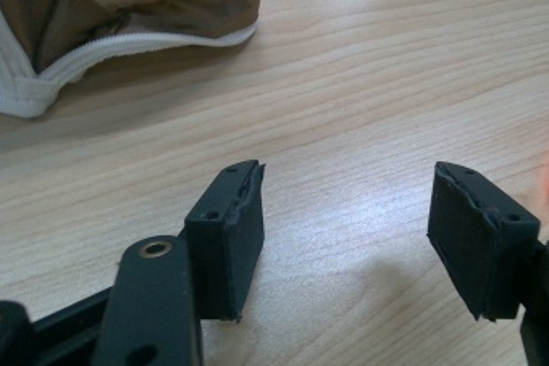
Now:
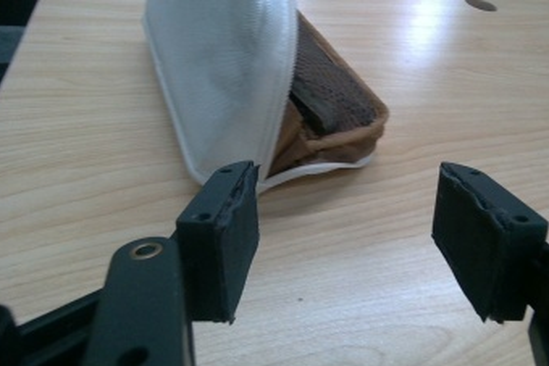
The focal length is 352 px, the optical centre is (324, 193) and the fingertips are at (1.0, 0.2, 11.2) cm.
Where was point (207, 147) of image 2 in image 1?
out of view
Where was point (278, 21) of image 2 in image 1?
out of view
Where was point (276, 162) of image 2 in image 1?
[49, 35]
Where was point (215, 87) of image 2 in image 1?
out of view
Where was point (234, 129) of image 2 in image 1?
out of view
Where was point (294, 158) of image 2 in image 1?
[81, 27]
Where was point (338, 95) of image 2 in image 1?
out of view
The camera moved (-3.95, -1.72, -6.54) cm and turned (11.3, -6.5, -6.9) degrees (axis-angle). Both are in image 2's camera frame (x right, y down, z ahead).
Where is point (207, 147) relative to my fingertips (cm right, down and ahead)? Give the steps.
In image 1: out of view, so can't triangulate
Depth by eye ≈ 17.4 cm
Right of the camera = (x - centre x) * depth / focal length = (207 - 324) * 17.4 / 352 = -5.8 cm
Down from the camera = (y - centre y) * depth / focal length = (147 - 193) * 17.4 / 352 = -2.3 cm
Offset = (right, down, depth) - fingertips = (-5.8, -2.3, 17.4) - (1.0, 0.2, 11.2) = (-6.8, -2.5, 6.2) cm
Would the fingertips close on that exact spot? no
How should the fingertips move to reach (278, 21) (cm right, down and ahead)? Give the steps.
In image 1: out of view, so can't triangulate
Depth by eye ≈ 13.8 cm
Right of the camera = (x - centre x) * depth / focal length = (278 - 324) * 13.8 / 352 = -1.8 cm
Down from the camera = (y - centre y) * depth / focal length = (21 - 193) * 13.8 / 352 = -6.7 cm
Offset = (right, down, depth) - fingertips = (-1.8, -6.7, 13.8) - (1.0, 0.2, 11.2) = (-2.8, -6.9, 2.6) cm
Would the fingertips close on that exact spot? no
